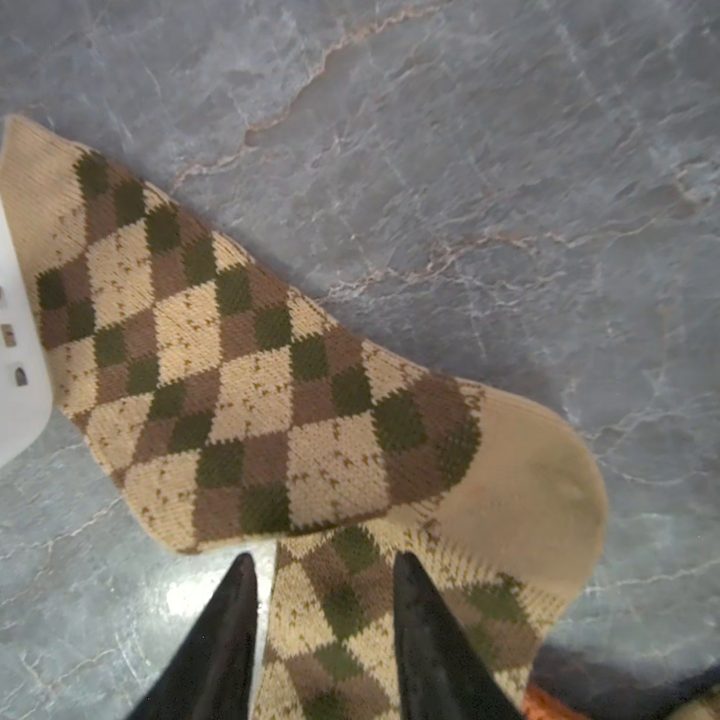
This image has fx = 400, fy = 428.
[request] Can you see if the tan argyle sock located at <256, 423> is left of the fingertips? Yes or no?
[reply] Yes.
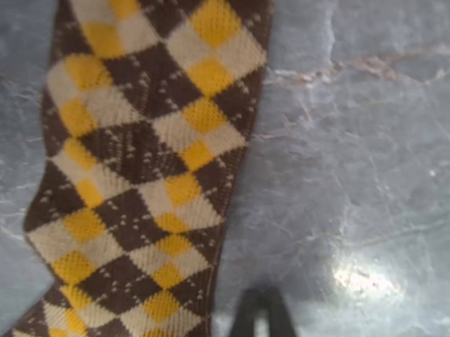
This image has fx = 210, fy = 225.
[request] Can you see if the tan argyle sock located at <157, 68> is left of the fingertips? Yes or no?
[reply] Yes.
